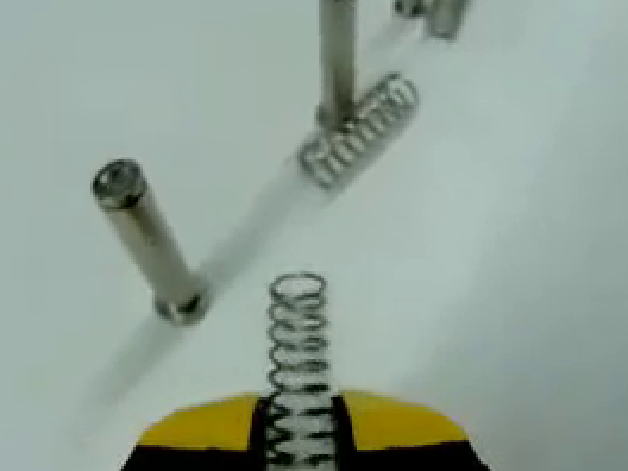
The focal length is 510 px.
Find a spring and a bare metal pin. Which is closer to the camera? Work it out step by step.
Spring: pixel (298, 410), depth ≈ 12.0 cm
Bare metal pin: pixel (124, 196), depth ≈ 9.8 cm
Comparison: 9.8 < 12.0
Closer: bare metal pin
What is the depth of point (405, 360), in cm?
12.7
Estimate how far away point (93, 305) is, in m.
0.14
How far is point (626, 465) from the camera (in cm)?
9.6
